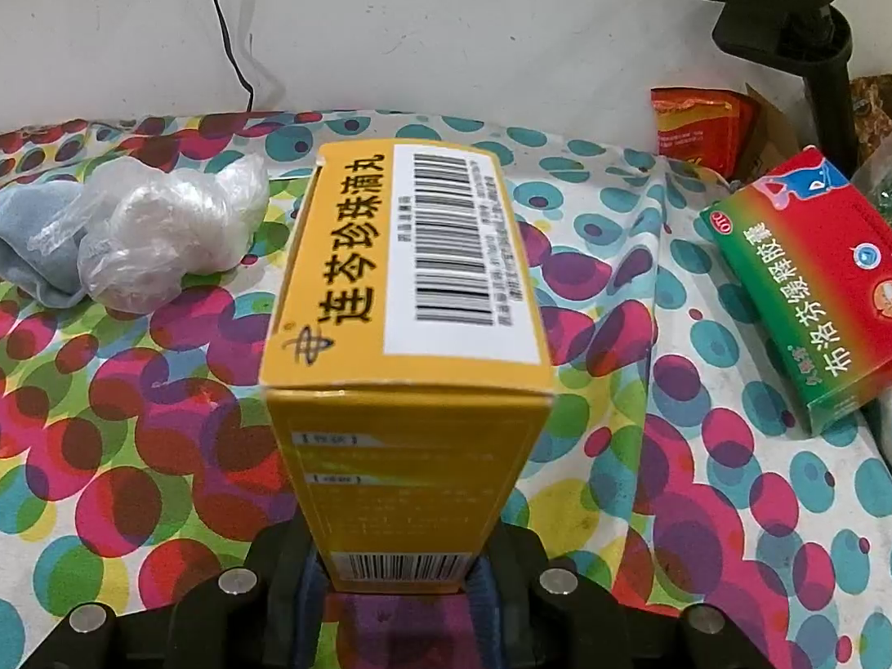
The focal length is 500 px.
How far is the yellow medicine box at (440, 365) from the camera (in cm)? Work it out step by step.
True size ≈ 2.9 cm
Endpoints: (261, 364), (551, 367)
Apparent size = √((551 − 261)² + (367 − 364)²) = 290 px
Depth = focal length × true size / apparent size = 500 × 2.9 / 290 = 5.0 cm
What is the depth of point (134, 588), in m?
0.11
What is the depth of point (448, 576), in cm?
9.4
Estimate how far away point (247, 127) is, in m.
0.26
